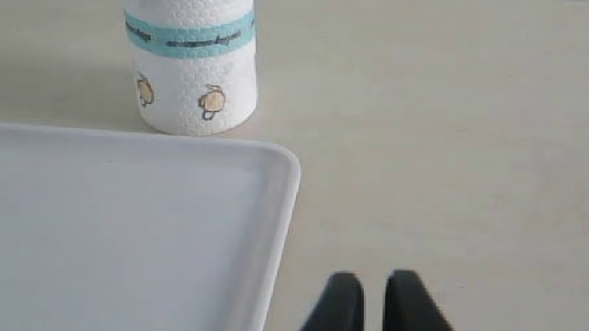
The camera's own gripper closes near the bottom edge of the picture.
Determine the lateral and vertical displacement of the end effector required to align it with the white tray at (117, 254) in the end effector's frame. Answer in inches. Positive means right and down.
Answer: [-5.4, 4.2]
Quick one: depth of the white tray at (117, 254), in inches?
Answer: 14.0
